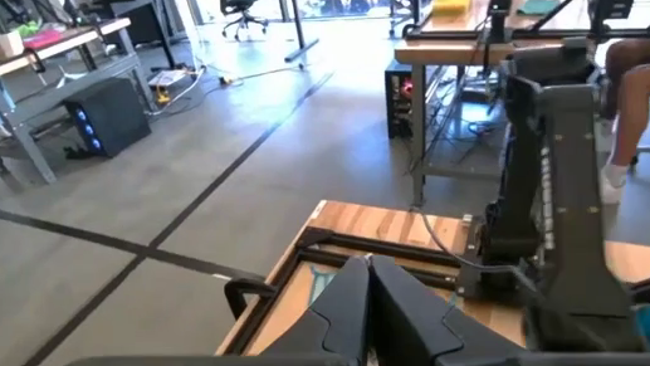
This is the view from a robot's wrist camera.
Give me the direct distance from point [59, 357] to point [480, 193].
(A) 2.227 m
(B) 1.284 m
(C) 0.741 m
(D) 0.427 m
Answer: (A)
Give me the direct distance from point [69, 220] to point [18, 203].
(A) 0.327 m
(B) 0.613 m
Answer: (B)
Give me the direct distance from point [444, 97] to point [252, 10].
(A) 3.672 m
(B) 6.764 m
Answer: (A)
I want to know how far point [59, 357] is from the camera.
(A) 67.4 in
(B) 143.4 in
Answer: (A)
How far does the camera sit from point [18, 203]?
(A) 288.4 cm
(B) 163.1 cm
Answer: (A)
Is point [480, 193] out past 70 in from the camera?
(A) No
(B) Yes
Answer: (B)
